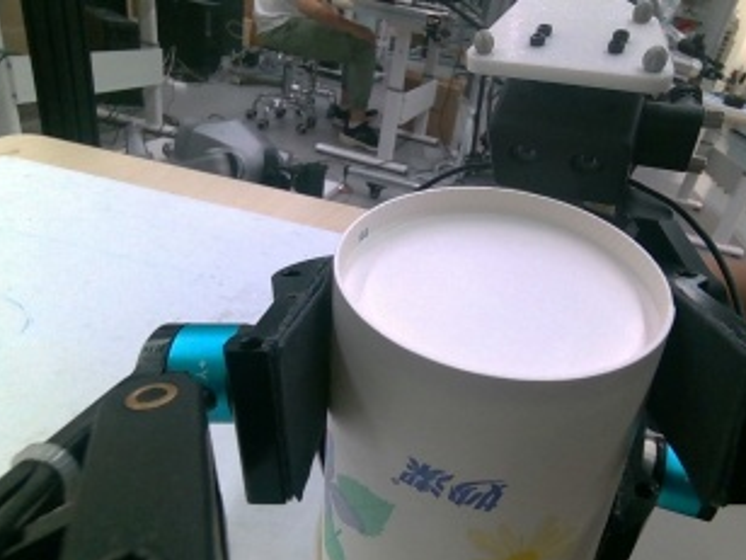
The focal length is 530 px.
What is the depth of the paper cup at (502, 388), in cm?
8.7
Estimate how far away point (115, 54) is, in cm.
208.0
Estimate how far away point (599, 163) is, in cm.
15.3
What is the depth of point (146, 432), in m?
0.062
